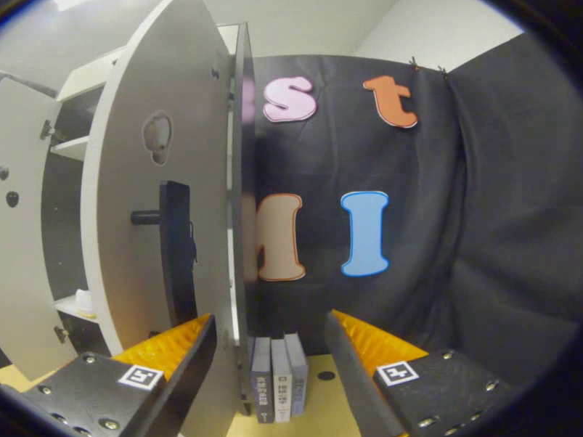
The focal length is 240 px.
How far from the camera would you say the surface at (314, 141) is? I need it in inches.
29.4 in
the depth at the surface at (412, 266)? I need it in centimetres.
73.7 cm
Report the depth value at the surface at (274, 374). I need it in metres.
0.355 m
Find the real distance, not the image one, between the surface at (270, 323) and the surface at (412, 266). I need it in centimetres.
55.8 cm
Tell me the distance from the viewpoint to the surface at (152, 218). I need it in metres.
0.126 m
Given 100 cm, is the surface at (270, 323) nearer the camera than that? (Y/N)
Y
